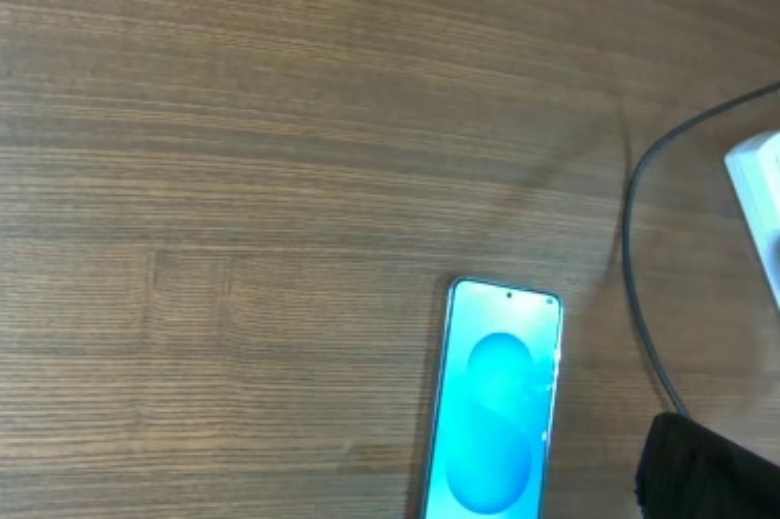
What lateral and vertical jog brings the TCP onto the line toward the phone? Shift it 9.1 centimetres right and 20.2 centimetres down.
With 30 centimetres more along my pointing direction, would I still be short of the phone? no
